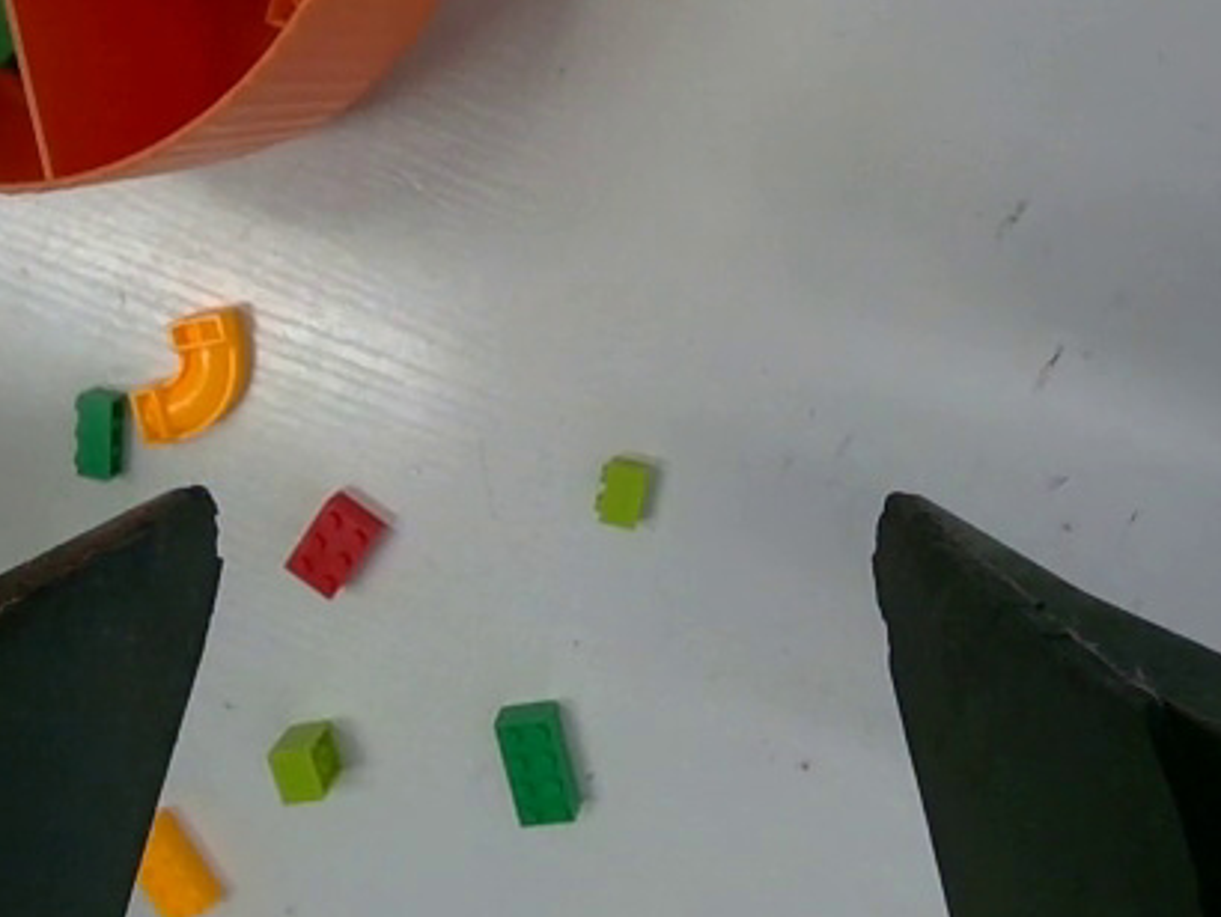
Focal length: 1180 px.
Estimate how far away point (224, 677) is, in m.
0.33
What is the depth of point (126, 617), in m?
0.12
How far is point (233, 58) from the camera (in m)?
0.26
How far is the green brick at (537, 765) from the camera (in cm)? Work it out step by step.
Real size ≈ 3.4 cm
Endpoints: (524, 702), (550, 822)
Apparent size = √((550 − 524)² + (822 − 702)²) = 123 px
Depth = focal length × real size / apparent size = 1180 × 3.4 / 123 = 32.6 cm
